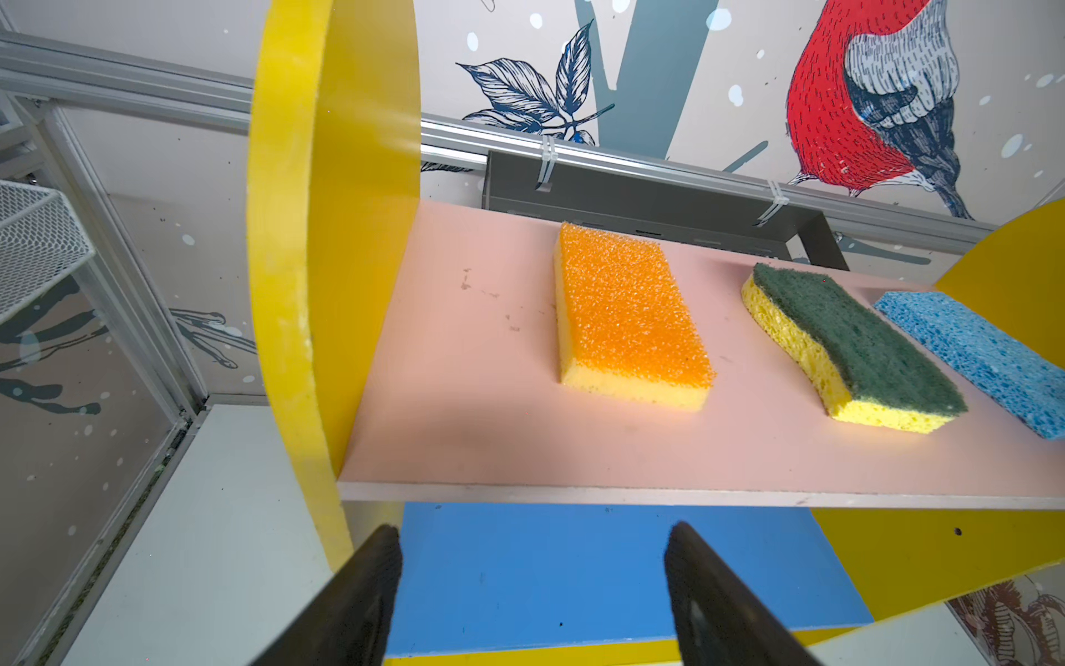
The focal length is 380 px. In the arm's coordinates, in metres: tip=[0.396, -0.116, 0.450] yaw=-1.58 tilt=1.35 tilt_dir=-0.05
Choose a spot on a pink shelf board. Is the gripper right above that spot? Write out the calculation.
Pink shelf board: pixel (471, 426)
Spot straight below the gripper: (507, 586)
Error right in the image ≈ -0.016 m
Error up in the image ≈ 0.051 m
Image right, in the arm's axes = (cos(yaw), sin(yaw)) = (cos(-1.58), sin(-1.58)) = (-0.009, -1.000)
Image up, in the arm's axes = (-sin(yaw), cos(yaw)) = (1.000, -0.009)
Move = error right × image right + error up × image up = -0.016 × (-0.009, -1.000) + 0.051 × (1.000, -0.009) = (0.051, 0.016) m
Target = tip + move = (0.396, -0.116) + (0.051, 0.016) = (0.447, -0.100) m
Length of the move = √(0.051² + 0.016²) = 0.053 m
Lined up (within 0.02 m)? 0.053 ≥ 0.02, so no
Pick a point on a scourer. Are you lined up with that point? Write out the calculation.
Scourer: pixel (878, 382)
Spot straight below the gripper: (507, 586)
Error right in the image ≈ 0.183 m
Error up in the image ≈ 0.087 m
Image right, in the arm's axes = (cos(yaw), sin(yaw)) = (cos(-1.58), sin(-1.58)) = (-0.009, -1.000)
Image up, in the arm's axes = (-sin(yaw), cos(yaw)) = (1.000, -0.009)
Move = error right × image right + error up × image up = 0.183 × (-0.009, -1.000) + 0.087 × (1.000, -0.009) = (0.085, -0.184) m
Target = tip + move = (0.396, -0.116) + (0.085, -0.184) = (0.481, -0.300) m
Length of the move = √(0.085² + (-0.184)²) = 0.203 m
Lined up (within 0.02 m)? 0.203 ≥ 0.02, so no
